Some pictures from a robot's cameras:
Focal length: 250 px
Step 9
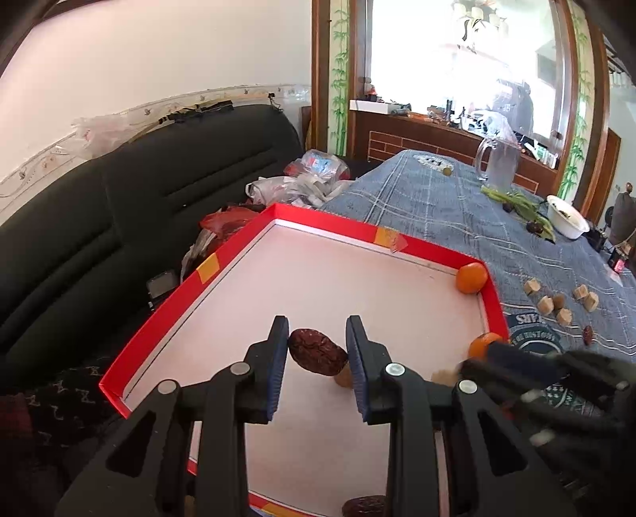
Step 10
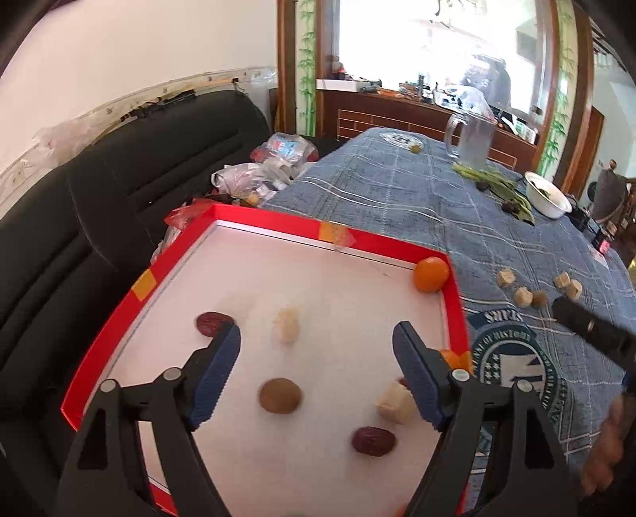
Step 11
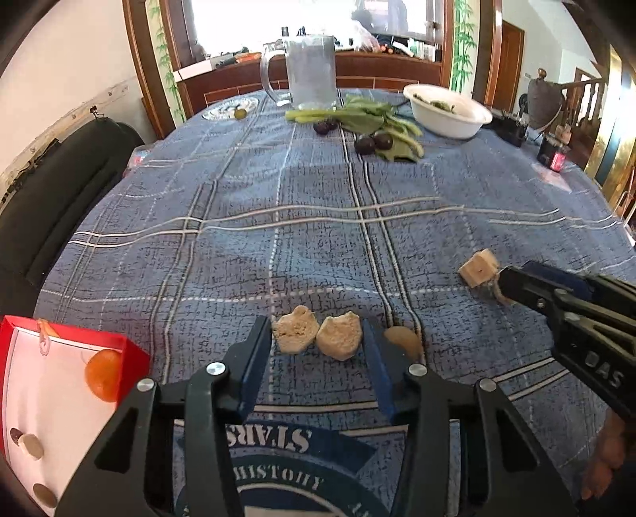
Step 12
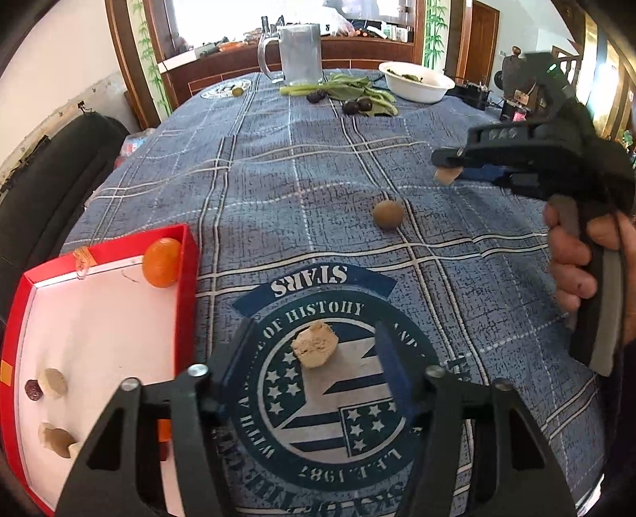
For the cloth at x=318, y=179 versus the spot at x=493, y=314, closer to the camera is the spot at x=493, y=314.
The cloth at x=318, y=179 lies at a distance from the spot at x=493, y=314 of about 7.0 in.
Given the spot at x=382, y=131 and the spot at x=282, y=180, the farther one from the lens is the spot at x=382, y=131.
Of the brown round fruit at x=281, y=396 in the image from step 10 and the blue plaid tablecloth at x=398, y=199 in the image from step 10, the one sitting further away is the blue plaid tablecloth.
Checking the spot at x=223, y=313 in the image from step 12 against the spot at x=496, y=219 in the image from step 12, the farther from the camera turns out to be the spot at x=496, y=219 in the image from step 12.
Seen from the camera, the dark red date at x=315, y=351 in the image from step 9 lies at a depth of 4.1 in.
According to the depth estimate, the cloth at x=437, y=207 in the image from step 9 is 14.9 in from the camera.
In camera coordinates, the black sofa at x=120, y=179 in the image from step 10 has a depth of 22.1 in.
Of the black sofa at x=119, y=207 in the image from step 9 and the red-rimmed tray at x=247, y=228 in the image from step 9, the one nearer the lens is the red-rimmed tray.
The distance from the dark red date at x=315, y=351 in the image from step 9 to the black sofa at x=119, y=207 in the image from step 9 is 30.0 in.
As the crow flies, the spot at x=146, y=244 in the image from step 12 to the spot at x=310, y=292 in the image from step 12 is 5.1 in.
